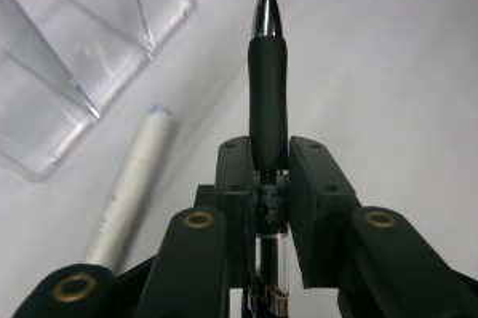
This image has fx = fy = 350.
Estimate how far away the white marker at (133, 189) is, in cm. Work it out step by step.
Actual size: about 1.3 cm
Edge pixels: (117, 182), (144, 194)
Apparent size = sqrt((144 - 117)^2 + (194 - 182)^2) = 30 px
Distance from the camera = focal length * actual size / apparent size = 350 * 1.3 / 30 = 15.2 cm
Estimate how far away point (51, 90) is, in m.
0.17
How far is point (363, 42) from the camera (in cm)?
19.4
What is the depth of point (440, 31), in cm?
20.0
